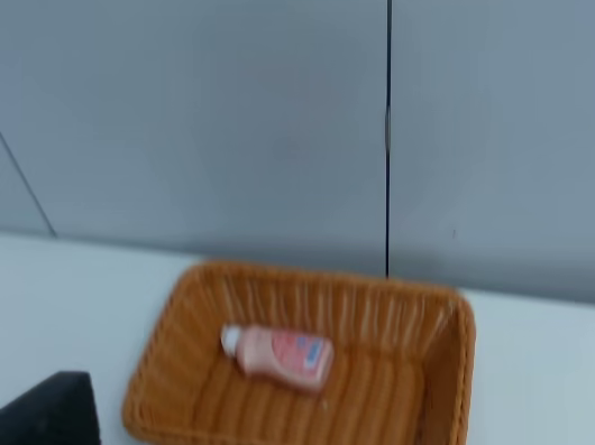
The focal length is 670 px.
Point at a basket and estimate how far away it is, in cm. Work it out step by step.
Pixel: (385, 420)
Opposite edges: (147, 346), (470, 392)
Size in pixels = √((470 - 147)² + (392 - 346)²) = 326 px
Actual size ≈ 29.3 cm
Depth = focal length × actual size / size in pixels = 670 × 29.3 / 326 = 60.2 cm
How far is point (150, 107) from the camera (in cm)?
64.9
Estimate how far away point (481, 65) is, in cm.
56.0
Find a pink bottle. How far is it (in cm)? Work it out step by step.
Pixel: (295, 359)
Opposite edges: (222, 343), (329, 367)
Size in pixels = √((329 - 222)² + (367 - 343)²) = 110 px
Actual size ≈ 11.3 cm
Depth = focal length × actual size / size in pixels = 670 × 11.3 / 110 = 68.8 cm
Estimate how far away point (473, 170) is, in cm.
65.4
